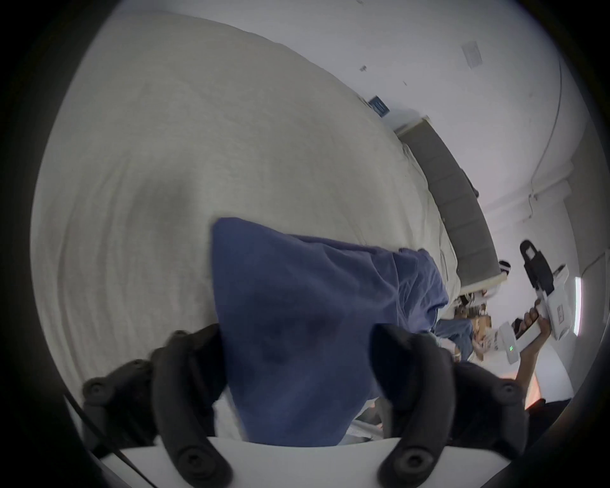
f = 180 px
Distance of the spot at pixel (148, 281) from the lens? Use a full sentence.

The estimated depth of the spot at pixel (148, 281) from the camera is 7.0 cm.

Which of the two, the spot at pixel (399, 220) or the spot at pixel (215, 194), is further from the camera? Use a full sentence.

Of the spot at pixel (399, 220) and the spot at pixel (215, 194), the one sitting further away is the spot at pixel (399, 220).

Camera distance of the spot at pixel (294, 161)? Use a full sentence.

The z-distance from the camera to the spot at pixel (294, 161) is 17.7 cm.

Guess how far the spot at pixel (426, 191) is from the lens. Use a full sentence.

Relative to the camera, the spot at pixel (426, 191) sits at a depth of 85.2 cm.

Identify the one closer to the camera: the spot at pixel (304, 117) or the spot at pixel (158, 228). Use a full sentence.

Weighing the spot at pixel (304, 117) against the spot at pixel (158, 228) for camera distance, the nearer is the spot at pixel (158, 228).

Estimate the distance that separates the spot at pixel (426, 191) and the spot at pixel (148, 281). Use a full sentence.

As the crow flies, the spot at pixel (426, 191) to the spot at pixel (148, 281) is 114.4 cm.

